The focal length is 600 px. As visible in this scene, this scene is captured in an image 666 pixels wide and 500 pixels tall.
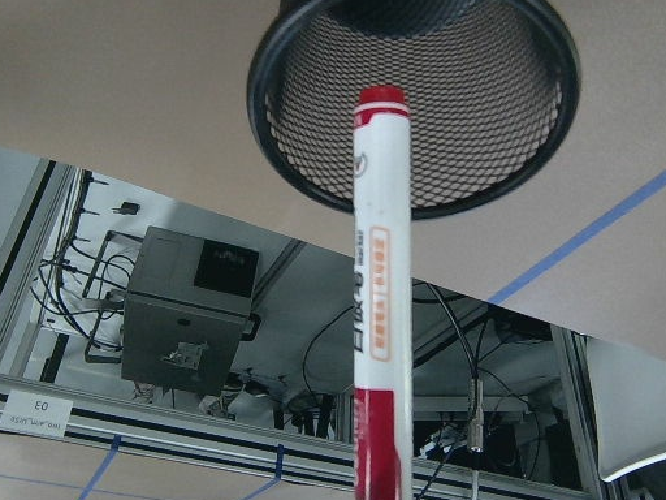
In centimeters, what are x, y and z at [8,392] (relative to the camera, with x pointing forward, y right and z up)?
(80.5, -42.8, -18.8)

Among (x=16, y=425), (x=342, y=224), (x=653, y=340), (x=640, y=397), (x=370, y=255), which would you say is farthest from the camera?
(x=640, y=397)

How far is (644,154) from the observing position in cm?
31.1

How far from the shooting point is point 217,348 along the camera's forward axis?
5.181 ft

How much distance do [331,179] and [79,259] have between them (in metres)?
1.631

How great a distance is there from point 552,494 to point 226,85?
3.633 feet

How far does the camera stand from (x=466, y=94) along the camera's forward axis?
8.54 inches

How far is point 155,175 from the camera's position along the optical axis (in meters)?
0.334

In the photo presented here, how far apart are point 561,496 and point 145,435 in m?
0.780

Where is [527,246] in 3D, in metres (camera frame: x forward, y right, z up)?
(0.377, 0.122, 0.002)

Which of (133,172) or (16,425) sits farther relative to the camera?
(16,425)

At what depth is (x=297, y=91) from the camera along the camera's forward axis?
0.667 ft

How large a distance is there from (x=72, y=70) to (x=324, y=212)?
15.2 cm

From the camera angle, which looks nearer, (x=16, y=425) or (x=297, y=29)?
(x=297, y=29)

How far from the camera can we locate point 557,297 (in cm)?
42.2

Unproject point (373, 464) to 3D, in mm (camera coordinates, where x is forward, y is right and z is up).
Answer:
(132, 9, -47)

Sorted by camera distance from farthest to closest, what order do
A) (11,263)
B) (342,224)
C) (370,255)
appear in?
(11,263) > (342,224) > (370,255)

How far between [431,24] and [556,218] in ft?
0.520

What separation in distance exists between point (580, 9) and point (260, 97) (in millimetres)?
158

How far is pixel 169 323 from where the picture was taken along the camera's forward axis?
58.50 inches

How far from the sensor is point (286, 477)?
92.7 centimetres

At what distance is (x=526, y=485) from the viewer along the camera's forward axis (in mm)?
1121

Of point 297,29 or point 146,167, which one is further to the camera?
point 146,167
